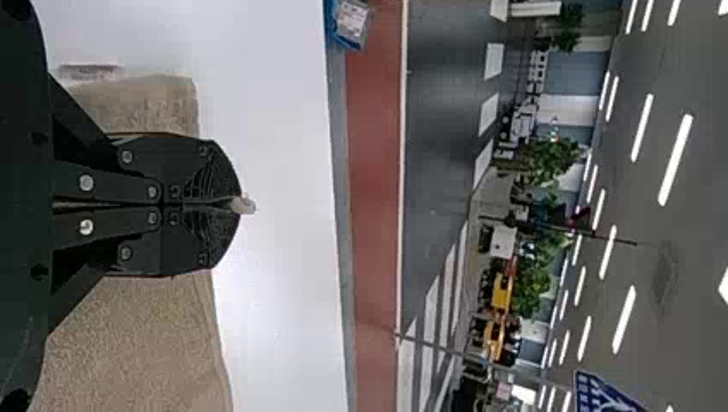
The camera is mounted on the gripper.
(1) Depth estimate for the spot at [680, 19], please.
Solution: 5.98 metres
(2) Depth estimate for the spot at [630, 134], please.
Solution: 7.97 metres
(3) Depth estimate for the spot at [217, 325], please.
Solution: 0.29 metres
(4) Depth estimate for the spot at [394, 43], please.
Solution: 2.58 metres
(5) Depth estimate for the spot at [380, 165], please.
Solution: 2.77 metres
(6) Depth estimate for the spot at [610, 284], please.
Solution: 7.44 metres
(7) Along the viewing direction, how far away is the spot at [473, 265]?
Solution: 7.89 metres
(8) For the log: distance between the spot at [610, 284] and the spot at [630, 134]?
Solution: 3.26 metres
